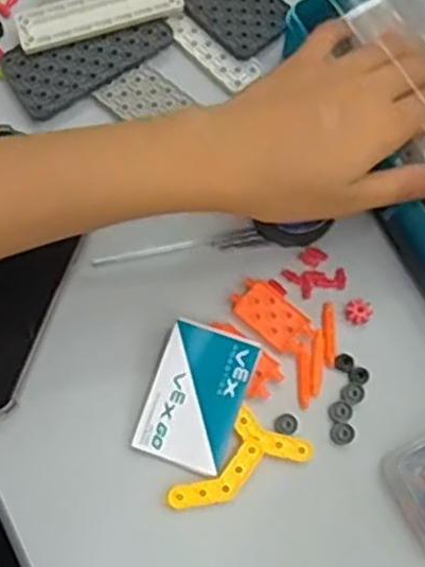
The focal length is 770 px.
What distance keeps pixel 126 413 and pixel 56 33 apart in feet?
0.785

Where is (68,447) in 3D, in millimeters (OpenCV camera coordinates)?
(-80, 92, 421)

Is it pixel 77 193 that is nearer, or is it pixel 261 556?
pixel 77 193

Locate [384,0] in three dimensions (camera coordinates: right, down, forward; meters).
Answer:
(0.098, -0.162, 0.472)

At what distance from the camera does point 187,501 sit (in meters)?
0.413

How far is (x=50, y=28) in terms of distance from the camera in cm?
48.5

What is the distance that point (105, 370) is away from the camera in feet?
1.430

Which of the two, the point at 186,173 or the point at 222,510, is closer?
the point at 186,173

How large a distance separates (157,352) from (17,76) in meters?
0.193

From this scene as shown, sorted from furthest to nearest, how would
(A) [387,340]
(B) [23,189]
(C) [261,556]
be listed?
(A) [387,340]
(C) [261,556]
(B) [23,189]

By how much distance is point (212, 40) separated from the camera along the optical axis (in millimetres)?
498

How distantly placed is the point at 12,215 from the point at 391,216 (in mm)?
212

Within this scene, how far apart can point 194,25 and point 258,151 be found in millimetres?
156

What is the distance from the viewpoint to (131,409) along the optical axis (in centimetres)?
42.6

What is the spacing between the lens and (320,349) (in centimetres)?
44.6

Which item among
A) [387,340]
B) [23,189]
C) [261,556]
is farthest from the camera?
[387,340]

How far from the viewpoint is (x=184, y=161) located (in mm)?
370

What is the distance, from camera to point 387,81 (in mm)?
415

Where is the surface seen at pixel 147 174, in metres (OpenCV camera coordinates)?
(-0.031, -0.051, 0.367)

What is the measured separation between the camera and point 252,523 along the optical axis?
0.413 meters

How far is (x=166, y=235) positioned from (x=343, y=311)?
0.365ft

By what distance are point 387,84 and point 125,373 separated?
206 millimetres

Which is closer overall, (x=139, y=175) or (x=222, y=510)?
(x=139, y=175)
